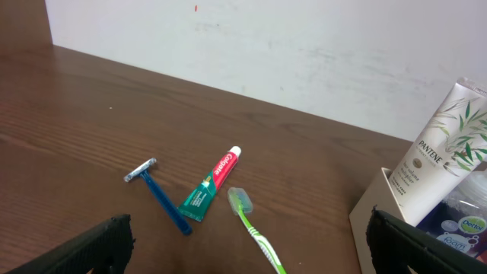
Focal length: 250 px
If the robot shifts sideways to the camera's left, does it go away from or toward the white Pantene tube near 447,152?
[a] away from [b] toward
a
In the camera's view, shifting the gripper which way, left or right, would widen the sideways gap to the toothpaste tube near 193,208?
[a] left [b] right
b
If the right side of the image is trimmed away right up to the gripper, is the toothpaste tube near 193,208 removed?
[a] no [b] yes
a
